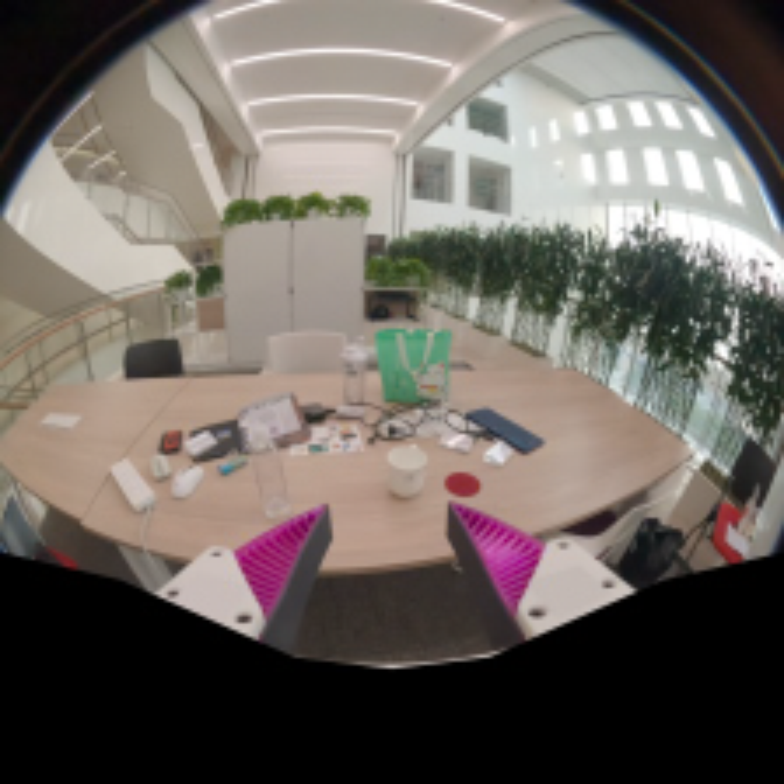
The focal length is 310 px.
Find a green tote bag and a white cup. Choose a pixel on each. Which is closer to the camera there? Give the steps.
Green tote bag: pixel (411, 362), depth ~ 107.7 cm
White cup: pixel (407, 463), depth ~ 68.2 cm
Compare the depths: 68.2 < 107.7
Closer: white cup
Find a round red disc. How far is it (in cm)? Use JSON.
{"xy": [463, 484], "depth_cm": 71.8}
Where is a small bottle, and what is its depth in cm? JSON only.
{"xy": [267, 467], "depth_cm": 52.5}
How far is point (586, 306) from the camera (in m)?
2.54
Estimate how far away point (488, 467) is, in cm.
78.7
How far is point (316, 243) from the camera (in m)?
2.93
